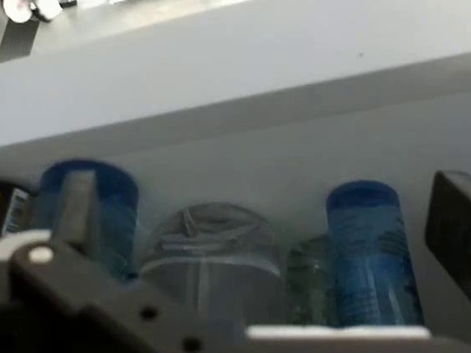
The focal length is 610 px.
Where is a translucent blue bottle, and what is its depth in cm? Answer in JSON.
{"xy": [376, 294], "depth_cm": 23.3}
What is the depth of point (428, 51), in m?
0.216
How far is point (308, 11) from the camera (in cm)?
25.2
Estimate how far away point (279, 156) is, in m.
0.263
